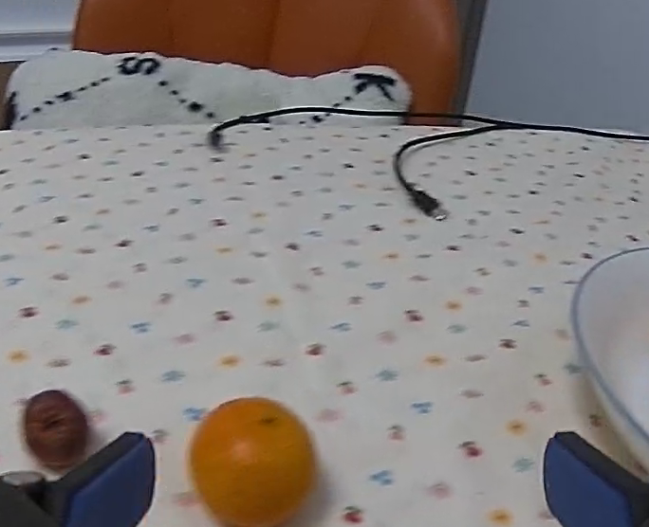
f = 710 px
[request] Straight-line distance, the small dark brown fruit @ <56, 427> to pixel <642, 445>? If something is missing from the image, reply 'not visible'.
[reply] Approx. 7.8in
[request] what depth is pixel <391, 186> at
[reply] Approx. 18.0in
